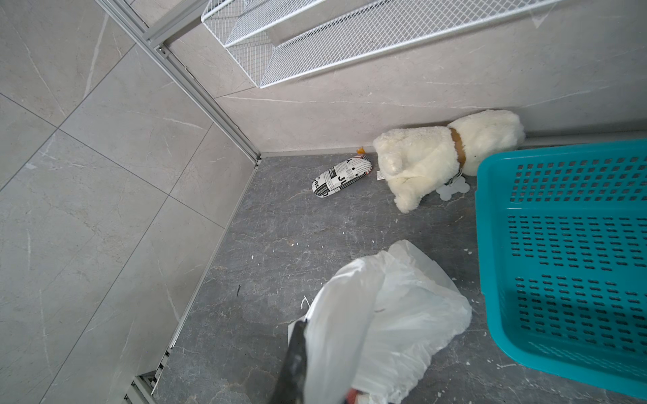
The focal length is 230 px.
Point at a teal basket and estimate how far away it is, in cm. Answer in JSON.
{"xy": [562, 199], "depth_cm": 35.1}
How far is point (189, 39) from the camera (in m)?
0.547
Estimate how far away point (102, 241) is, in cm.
52.8
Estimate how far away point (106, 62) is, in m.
0.510
